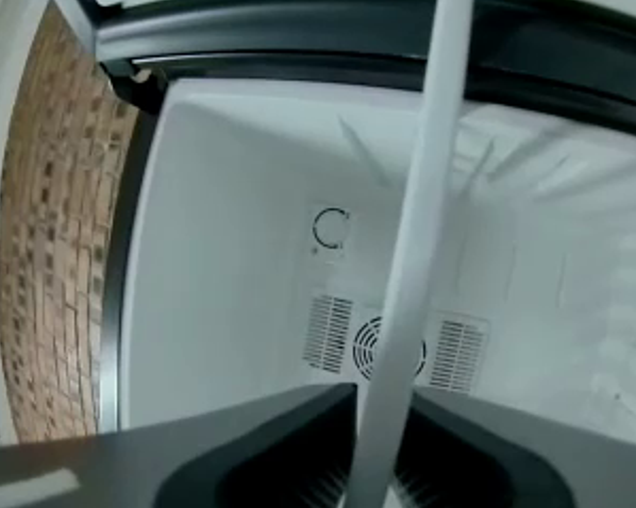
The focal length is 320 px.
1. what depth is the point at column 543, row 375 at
0.287 metres
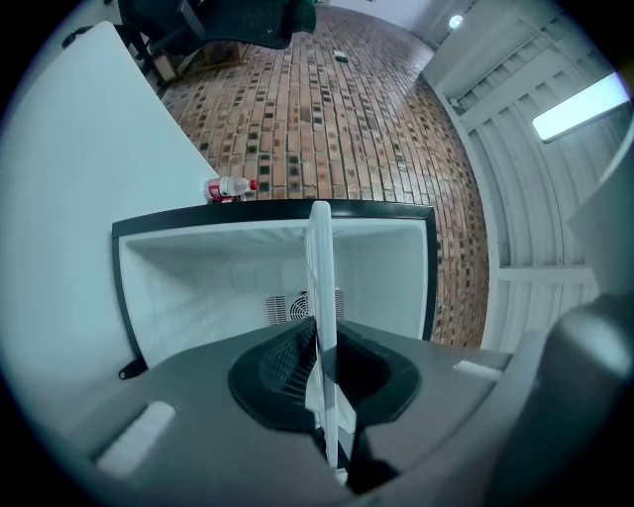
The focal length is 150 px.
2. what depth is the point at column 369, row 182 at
0.609 metres
